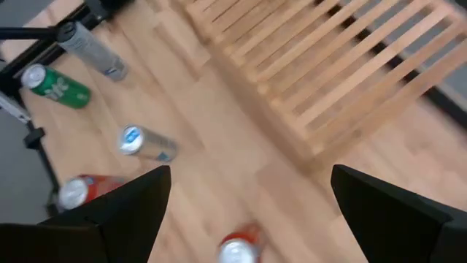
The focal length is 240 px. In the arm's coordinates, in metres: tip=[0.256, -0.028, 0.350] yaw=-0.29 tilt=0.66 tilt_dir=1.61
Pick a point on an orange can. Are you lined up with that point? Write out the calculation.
Orange can: pixel (242, 245)
Going straight down, the gripper lands at: (283, 190)
Error right in the picture ≈ -0.054 m
Error up in the picture ≈ -0.075 m
Picture right, in the arm's axes = (cos(yaw), sin(yaw)) = (cos(-0.29), sin(-0.29)) = (0.958, -0.286)
Picture up, in the arm's axes = (-sin(yaw), cos(yaw)) = (0.286, 0.958)
Move = error right × picture right + error up × picture up = -0.054 × (0.958, -0.286) + (-0.075) × (0.286, 0.958) = (-0.073, -0.056) m
Target = tip + move = (0.256, -0.028) + (-0.073, -0.056) = (0.183, -0.084) m
Distance to move = √((-0.073)² + (-0.056)²) = 0.092 m
Lined up (within 0.02 m)? 0.092 ≥ 0.02, so no
